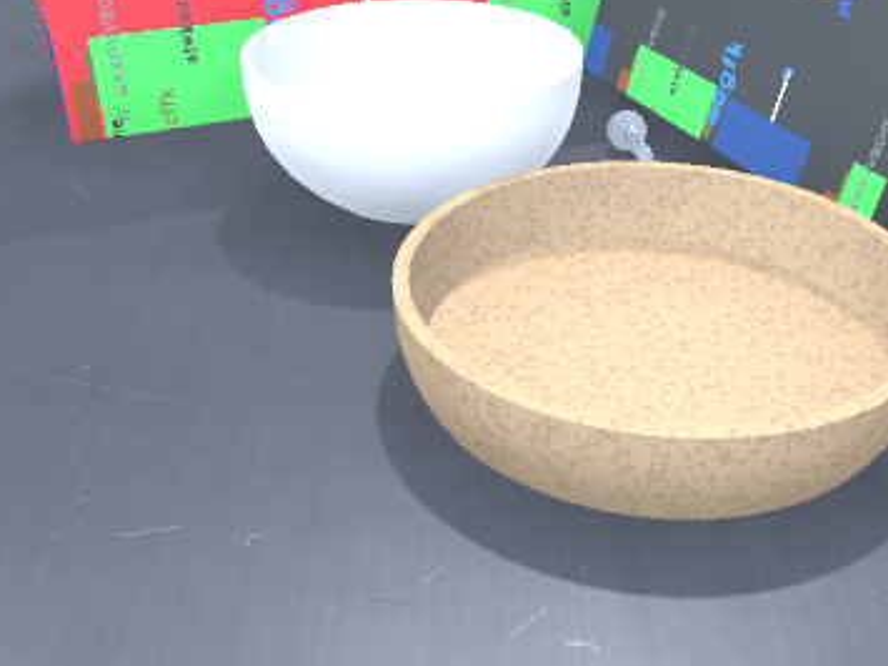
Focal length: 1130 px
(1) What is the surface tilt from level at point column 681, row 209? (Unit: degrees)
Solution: around 80 degrees
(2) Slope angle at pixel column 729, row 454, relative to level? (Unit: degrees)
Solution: around 88 degrees
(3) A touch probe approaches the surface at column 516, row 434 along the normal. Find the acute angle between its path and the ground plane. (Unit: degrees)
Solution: around 6 degrees
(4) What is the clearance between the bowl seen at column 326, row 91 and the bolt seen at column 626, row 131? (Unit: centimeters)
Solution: around 2.4 centimeters
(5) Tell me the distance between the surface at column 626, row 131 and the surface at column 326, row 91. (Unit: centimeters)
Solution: around 9.3 centimeters
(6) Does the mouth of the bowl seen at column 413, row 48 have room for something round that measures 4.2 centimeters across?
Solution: yes
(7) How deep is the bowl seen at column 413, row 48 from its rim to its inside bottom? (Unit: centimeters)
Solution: around 3.5 centimeters
